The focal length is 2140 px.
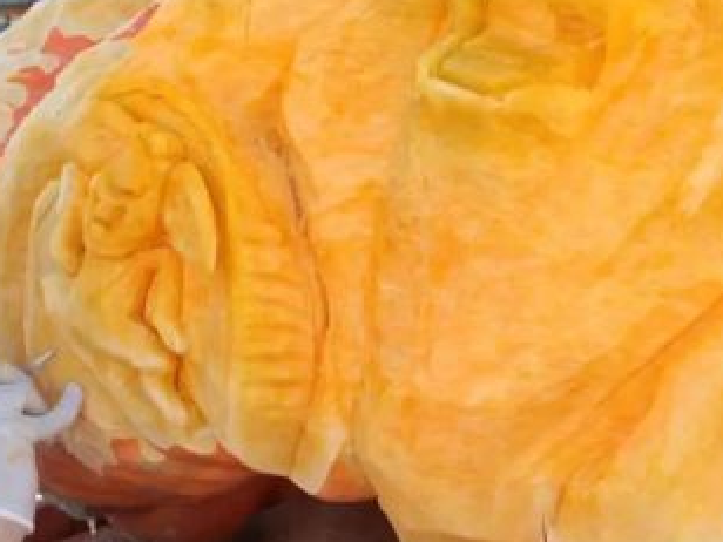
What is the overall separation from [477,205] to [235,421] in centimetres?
40

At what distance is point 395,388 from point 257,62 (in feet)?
1.44

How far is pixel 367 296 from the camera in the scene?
2.46 meters

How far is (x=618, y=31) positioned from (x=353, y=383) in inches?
20.1

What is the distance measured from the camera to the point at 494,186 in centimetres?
230

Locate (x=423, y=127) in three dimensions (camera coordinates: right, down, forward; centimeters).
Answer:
(7, -15, 233)

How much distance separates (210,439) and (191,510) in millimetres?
294

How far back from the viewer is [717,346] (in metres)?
2.28

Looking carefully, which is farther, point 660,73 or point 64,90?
point 64,90

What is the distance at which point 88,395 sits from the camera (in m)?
2.61

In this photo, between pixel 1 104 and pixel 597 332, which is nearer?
pixel 597 332

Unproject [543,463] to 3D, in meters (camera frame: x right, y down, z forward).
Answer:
(0.20, 0.21, 2.36)

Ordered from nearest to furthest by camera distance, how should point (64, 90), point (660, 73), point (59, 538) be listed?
point (660, 73) < point (64, 90) < point (59, 538)

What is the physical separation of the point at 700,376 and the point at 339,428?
0.43 m

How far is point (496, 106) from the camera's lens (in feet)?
7.42

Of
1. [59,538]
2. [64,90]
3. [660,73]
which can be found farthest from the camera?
[59,538]

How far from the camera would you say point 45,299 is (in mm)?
2605

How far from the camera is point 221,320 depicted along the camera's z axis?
250 centimetres

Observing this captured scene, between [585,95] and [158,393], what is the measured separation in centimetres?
65

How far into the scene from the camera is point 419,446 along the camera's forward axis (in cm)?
239

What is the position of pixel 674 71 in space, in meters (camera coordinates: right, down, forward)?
(0.32, -0.20, 2.26)

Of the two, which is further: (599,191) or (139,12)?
(139,12)

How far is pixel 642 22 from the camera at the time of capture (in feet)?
7.36
